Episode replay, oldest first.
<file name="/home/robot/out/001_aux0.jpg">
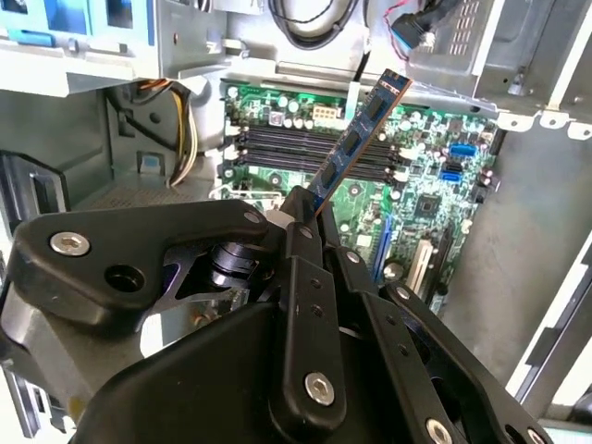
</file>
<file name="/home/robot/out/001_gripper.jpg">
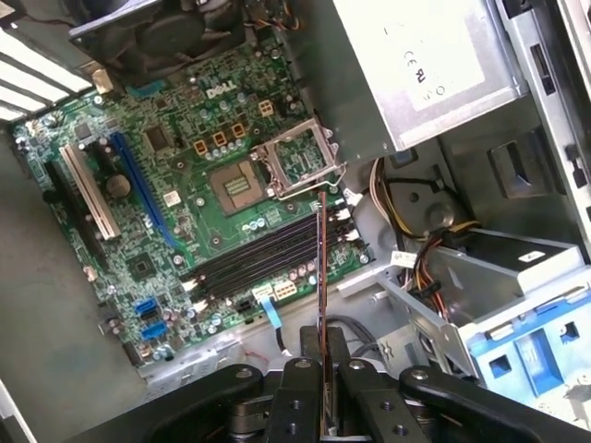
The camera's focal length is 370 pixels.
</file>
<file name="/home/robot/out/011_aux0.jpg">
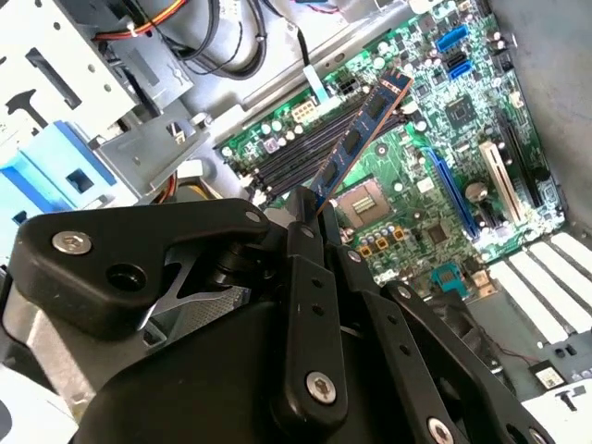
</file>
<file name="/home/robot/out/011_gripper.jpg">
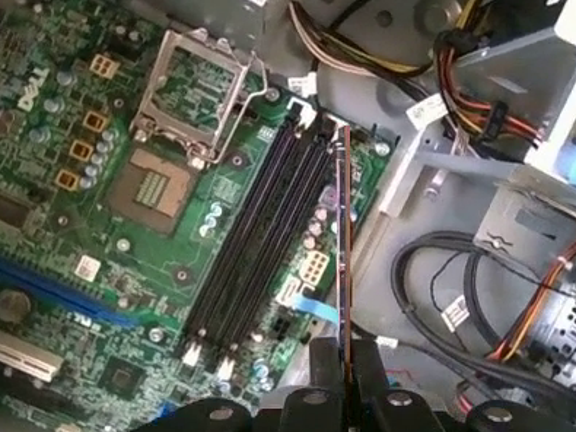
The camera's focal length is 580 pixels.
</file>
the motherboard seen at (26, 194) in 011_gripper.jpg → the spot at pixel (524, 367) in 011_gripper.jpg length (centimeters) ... 31
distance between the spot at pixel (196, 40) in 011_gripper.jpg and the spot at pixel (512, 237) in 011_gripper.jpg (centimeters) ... 20
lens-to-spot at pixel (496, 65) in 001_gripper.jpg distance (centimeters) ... 20
